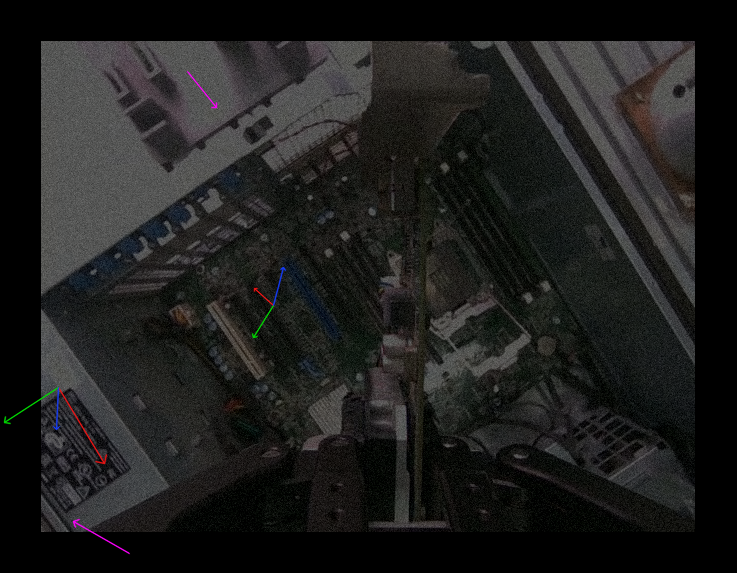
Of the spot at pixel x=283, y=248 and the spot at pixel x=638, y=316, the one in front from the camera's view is the spot at pixel x=638, y=316.
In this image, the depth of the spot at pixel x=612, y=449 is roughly 35.6 centimeters.
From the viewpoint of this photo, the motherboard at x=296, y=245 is 39.3 centimeters away.
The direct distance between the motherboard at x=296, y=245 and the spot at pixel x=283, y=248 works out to 1.4 centimeters.
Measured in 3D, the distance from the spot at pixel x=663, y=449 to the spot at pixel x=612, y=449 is 3.8 centimeters.
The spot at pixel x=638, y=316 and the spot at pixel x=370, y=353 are 22.6 centimeters apart.
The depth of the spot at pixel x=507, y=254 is 39.4 centimeters.
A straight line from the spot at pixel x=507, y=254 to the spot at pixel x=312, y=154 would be 20.9 centimeters long.
